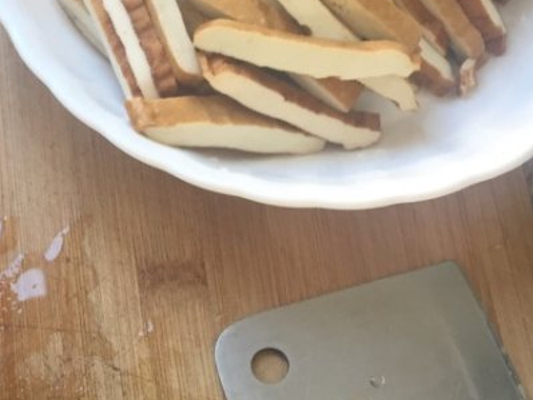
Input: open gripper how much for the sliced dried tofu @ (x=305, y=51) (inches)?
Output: 0.5 inches
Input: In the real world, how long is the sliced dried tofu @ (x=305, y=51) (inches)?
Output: 2.7 inches
